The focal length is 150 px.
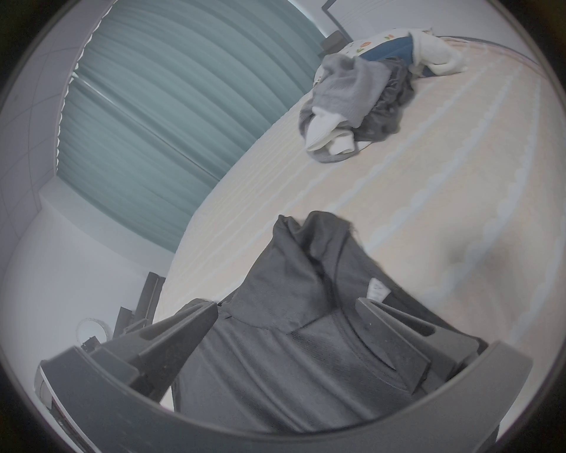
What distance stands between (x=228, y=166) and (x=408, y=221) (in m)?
1.62

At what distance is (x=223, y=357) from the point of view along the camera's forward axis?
7.21 inches

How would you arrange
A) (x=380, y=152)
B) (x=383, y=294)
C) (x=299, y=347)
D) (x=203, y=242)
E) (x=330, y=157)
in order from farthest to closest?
(x=203, y=242) > (x=330, y=157) > (x=380, y=152) > (x=299, y=347) > (x=383, y=294)

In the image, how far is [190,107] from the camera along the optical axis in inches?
39.61

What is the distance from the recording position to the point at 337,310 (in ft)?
0.44

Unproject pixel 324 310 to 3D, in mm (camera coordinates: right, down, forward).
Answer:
(41, 83, 137)

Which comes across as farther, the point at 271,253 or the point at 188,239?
the point at 188,239

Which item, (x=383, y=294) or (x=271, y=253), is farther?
(x=271, y=253)

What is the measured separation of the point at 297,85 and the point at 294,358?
1626 millimetres

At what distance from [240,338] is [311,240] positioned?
17.3cm

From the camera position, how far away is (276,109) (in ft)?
3.78

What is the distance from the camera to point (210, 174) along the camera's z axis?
1486 millimetres

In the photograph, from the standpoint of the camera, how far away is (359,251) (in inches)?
5.85

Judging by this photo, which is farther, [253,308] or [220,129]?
[220,129]

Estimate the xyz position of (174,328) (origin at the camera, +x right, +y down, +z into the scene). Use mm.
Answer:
(-49, 46, 52)

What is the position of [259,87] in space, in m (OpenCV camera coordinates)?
(-0.190, -1.176, 1.000)

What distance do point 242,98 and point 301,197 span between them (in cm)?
135.7

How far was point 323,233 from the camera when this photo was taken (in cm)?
16.8

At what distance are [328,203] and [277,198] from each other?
140mm

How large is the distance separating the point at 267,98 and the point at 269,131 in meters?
0.53

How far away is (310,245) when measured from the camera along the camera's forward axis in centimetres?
17.7

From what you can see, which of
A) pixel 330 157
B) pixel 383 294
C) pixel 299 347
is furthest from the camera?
pixel 330 157

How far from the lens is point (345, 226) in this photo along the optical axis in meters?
0.16
